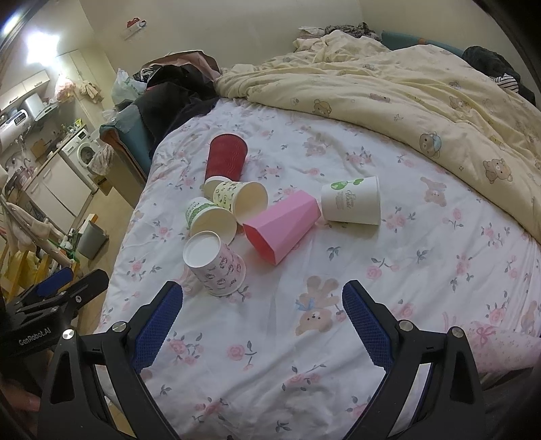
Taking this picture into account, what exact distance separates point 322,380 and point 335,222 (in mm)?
215

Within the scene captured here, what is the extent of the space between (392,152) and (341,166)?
0.11 meters

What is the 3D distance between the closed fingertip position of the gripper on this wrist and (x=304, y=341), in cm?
12.3

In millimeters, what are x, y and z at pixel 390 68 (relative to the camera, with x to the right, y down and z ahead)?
(480, -584, 498)

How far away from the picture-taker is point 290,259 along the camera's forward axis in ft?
0.92

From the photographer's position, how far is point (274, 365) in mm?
191

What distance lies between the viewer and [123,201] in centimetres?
156.4

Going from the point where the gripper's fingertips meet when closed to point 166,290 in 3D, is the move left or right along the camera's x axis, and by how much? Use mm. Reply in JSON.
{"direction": "left", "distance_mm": 53}

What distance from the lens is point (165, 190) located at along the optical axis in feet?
1.51

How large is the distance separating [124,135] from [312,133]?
54.3 cm

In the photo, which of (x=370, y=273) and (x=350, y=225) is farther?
(x=350, y=225)

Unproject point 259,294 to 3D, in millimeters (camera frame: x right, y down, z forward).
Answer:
(-4, 90, 264)

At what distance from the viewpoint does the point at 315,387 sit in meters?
0.16

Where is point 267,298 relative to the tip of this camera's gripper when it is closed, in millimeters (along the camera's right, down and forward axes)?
(5, 57, 127)

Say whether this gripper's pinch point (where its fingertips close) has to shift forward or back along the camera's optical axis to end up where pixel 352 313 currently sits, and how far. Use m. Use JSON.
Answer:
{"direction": "back", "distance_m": 0.031}

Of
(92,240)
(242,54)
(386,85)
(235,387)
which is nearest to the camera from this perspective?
(235,387)

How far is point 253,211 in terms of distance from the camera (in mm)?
331

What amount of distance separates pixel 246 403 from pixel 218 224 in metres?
0.24

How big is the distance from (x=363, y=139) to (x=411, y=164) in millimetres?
118

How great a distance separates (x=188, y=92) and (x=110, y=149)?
1.704 ft

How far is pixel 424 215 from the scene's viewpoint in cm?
24.3

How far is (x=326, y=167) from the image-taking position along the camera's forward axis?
15.01 inches

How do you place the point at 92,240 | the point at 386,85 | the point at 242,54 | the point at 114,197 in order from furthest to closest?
the point at 114,197, the point at 92,240, the point at 242,54, the point at 386,85

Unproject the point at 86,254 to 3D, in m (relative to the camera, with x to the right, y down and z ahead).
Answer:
(-1.365, 0.225, 1.175)

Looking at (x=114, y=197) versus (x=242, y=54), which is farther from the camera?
(x=114, y=197)

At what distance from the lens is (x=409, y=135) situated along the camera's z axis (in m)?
0.30

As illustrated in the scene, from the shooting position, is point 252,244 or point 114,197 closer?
point 252,244
